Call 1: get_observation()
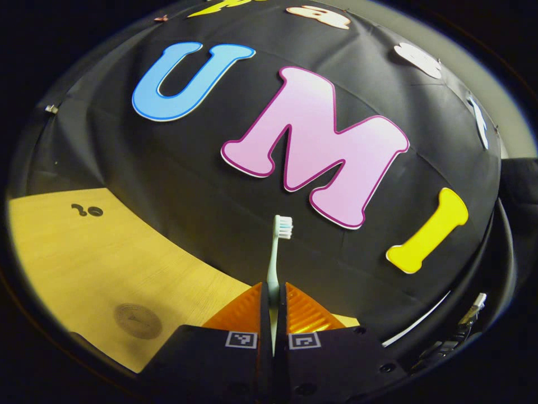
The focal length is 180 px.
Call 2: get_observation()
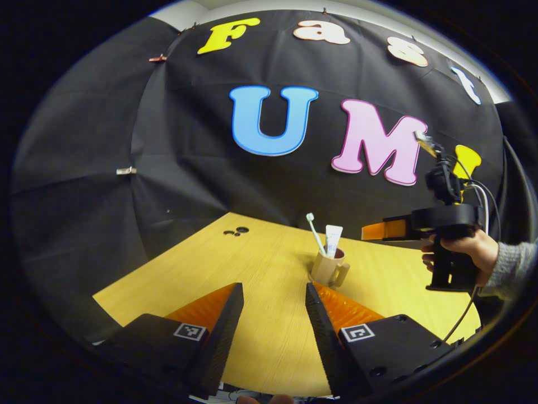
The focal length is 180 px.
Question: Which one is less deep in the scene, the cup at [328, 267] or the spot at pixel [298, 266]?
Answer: The cup at [328, 267].

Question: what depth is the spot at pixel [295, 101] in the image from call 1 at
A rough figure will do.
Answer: Approximately 0.33 meters.

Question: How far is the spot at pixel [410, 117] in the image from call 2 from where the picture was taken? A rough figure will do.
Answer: Approximately 0.45 meters.

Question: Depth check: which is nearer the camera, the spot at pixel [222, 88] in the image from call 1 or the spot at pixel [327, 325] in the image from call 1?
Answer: The spot at pixel [327, 325] in the image from call 1.

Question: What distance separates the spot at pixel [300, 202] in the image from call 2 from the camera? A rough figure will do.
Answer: Approximately 0.74 meters.

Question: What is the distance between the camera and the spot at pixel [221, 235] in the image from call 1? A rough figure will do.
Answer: Approximately 0.44 meters.

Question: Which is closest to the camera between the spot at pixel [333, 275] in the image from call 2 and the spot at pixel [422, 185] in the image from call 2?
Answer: The spot at pixel [333, 275] in the image from call 2.

